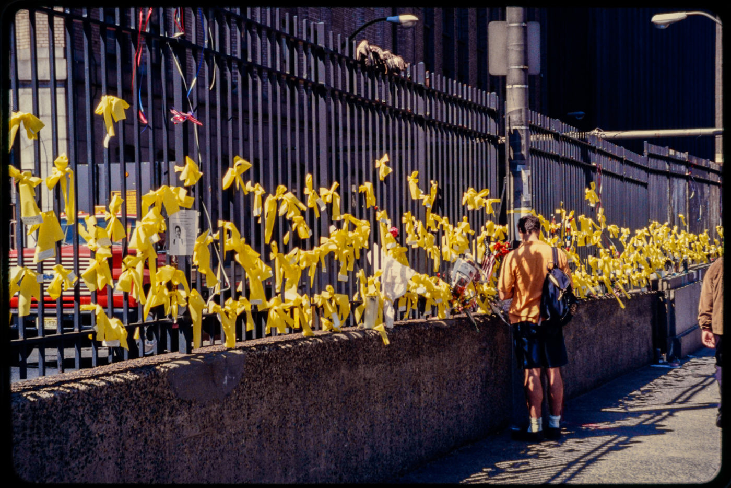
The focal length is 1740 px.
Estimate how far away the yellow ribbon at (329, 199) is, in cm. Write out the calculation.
Edges: (334, 181), (338, 220)
True span ≈ 24.2 cm
Apparent span = √((338 − 334)² + (220 − 181)²) = 39 px
Distance = focal length × true span ÷ apparent span = 1740 × 24.2 ÷ 39 = 1079.7 cm
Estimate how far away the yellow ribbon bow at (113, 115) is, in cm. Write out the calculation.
Edges: (126, 101), (103, 146)
True span ≈ 22.3 cm
Apparent span = √((126 − 103)² + (146 − 101)²) = 51 px
Distance = focal length × true span ÷ apparent span = 1740 × 22.3 ÷ 51 = 760.8 cm
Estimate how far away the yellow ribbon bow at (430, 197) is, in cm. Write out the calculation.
Edges: (434, 180), (424, 206)
True span ≈ 21.1 cm
Apparent span = √((434 − 424)² + (206 − 180)²) = 28 px
Distance = focal length × true span ÷ apparent span = 1740 × 21.1 ÷ 28 = 1311.2 cm
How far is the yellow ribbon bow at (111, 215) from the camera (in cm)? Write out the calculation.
Edges: (112, 193), (116, 241)
True span ≈ 22.0 cm
Apparent span = √((116 − 112)² + (241 − 193)²) = 48 px
Distance = focal length × true span ÷ apparent span = 1740 × 22.0 ÷ 48 = 797.5 cm
